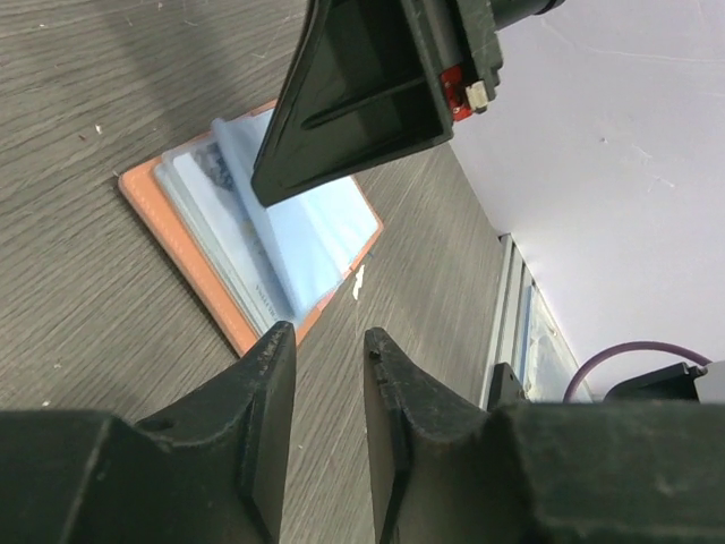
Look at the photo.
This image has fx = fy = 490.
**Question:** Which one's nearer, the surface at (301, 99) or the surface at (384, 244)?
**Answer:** surface at (301, 99)

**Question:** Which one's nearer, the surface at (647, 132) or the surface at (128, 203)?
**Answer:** surface at (128, 203)

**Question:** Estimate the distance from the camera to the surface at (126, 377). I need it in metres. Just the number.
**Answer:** 0.162

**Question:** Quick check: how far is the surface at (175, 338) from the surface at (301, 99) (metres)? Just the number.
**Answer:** 0.102

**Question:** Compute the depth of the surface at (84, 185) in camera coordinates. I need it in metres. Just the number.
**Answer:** 0.170

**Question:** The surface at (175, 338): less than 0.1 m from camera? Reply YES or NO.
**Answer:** NO

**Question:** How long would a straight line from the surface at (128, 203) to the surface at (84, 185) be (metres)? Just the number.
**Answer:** 0.017

